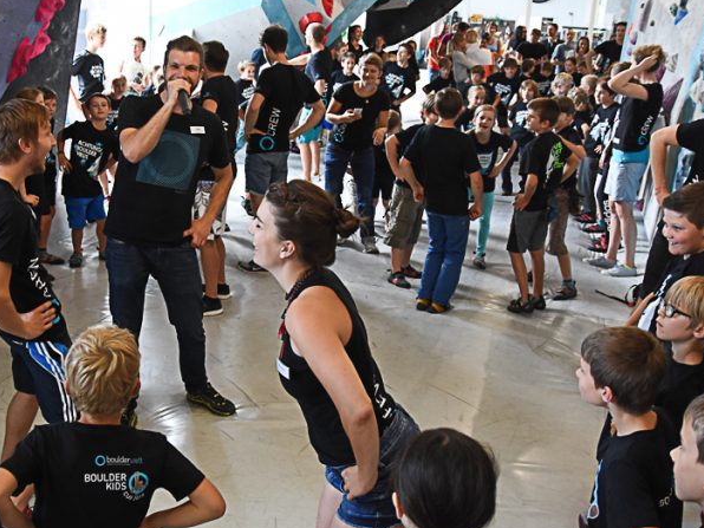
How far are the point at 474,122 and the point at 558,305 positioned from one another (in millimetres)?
1480

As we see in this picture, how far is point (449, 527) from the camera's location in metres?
1.65

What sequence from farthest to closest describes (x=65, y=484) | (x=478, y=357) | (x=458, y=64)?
(x=458, y=64) → (x=478, y=357) → (x=65, y=484)

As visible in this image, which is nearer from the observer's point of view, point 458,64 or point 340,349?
point 340,349

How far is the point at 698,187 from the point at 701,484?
2.07m

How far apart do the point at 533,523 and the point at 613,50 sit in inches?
440

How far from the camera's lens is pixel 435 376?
201 inches

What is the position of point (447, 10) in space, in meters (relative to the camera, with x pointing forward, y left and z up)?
(13.54, -1.35, 3.67)

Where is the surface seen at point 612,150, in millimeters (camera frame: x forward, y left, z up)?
(7622, -2076, 906)

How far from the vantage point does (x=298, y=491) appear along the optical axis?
376cm

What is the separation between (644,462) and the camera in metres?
2.32

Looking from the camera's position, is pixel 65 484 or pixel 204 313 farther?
pixel 204 313

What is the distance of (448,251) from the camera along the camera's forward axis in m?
5.98

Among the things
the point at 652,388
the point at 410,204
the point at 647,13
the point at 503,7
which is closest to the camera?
the point at 652,388

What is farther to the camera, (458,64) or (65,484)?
(458,64)

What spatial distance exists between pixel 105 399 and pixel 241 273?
4.60m

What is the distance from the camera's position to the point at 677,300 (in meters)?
3.01

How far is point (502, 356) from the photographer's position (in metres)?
5.48

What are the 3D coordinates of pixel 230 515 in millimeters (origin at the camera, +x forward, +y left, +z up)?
(3529, 476, -991)

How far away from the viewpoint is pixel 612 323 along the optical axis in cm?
608

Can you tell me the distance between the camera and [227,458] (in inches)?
157

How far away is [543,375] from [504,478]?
4.33 feet

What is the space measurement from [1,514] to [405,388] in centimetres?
314
